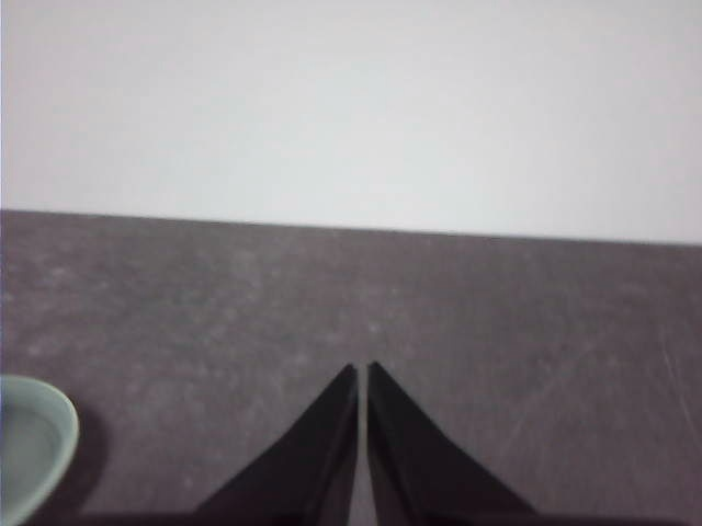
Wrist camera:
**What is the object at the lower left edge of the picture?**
A pale green bowl or plate

**Between the plate at (38, 438) and pixel (163, 226), which is nearer the lens?**
The nearer one is the plate at (38, 438).

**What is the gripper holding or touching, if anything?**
Nothing that can be seen

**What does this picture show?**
A dark mottled surface with a plain white area behind it, a pale green rounded dish partly in view, and dark gripper fingers reaching in from the edge of the frame.

